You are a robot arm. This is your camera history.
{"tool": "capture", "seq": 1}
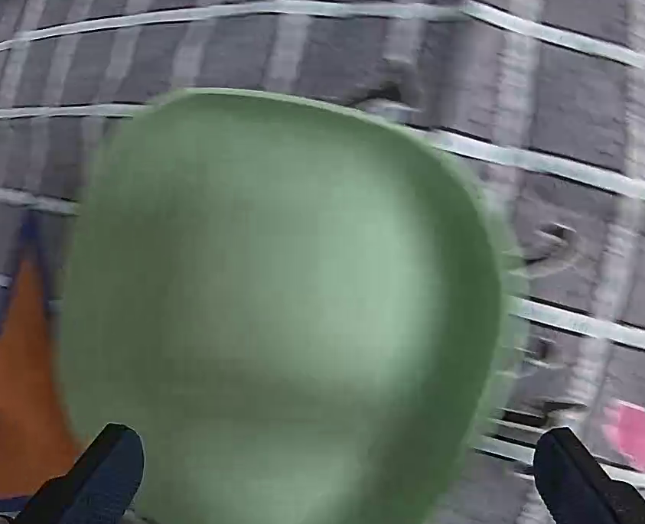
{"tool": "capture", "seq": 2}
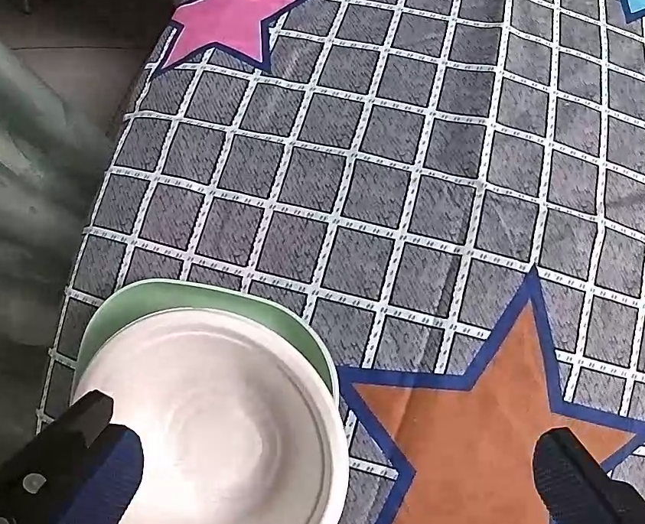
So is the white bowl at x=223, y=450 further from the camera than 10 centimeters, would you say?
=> Yes.
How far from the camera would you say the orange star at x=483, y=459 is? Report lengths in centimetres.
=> 27.5
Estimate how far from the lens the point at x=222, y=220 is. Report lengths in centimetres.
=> 32.5
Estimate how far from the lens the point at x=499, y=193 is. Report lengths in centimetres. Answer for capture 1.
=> 18.1
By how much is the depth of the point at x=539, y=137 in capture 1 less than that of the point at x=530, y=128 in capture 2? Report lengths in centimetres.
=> 14.5
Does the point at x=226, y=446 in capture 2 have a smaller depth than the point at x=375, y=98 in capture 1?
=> No.
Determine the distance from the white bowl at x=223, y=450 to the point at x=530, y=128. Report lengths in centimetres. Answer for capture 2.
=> 30.7
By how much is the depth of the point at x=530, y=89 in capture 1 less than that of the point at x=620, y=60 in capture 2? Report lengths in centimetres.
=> 15.1
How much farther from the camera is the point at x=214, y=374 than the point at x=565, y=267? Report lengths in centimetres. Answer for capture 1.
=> 4.1
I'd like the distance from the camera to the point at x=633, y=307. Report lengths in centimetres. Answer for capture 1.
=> 16.4
